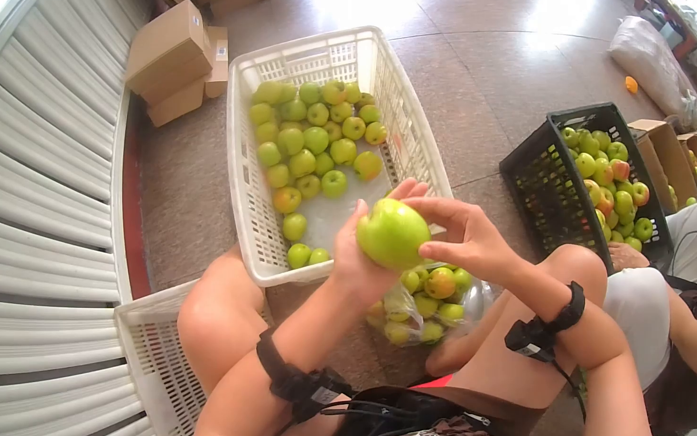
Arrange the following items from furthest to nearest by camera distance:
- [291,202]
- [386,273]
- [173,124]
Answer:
[173,124], [291,202], [386,273]

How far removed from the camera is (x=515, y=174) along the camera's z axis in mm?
734

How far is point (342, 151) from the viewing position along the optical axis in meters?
0.747

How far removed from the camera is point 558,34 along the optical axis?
97.3 centimetres

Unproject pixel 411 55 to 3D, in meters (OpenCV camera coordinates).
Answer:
(0.210, -0.567, 0.884)

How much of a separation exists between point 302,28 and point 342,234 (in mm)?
1073

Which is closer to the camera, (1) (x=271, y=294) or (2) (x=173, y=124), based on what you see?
(1) (x=271, y=294)

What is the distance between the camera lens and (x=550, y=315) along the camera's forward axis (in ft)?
0.811

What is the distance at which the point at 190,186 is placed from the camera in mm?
823

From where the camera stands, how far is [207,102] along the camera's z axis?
882mm

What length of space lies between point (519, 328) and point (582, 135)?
23.27 inches

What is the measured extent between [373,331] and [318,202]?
14.38 inches

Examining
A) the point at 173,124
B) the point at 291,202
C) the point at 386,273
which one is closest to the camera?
the point at 386,273

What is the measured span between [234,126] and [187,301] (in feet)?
1.240

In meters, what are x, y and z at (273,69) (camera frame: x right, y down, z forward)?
(-0.192, -0.374, 0.649)

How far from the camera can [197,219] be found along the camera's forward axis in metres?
0.800

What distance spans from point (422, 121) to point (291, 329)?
42.8cm

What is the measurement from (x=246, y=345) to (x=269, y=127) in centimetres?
54.3

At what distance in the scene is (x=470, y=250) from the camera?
25.5 cm

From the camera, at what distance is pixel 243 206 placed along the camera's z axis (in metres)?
0.504

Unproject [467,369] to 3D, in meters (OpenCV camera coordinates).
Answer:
(0.198, 0.255, 0.414)
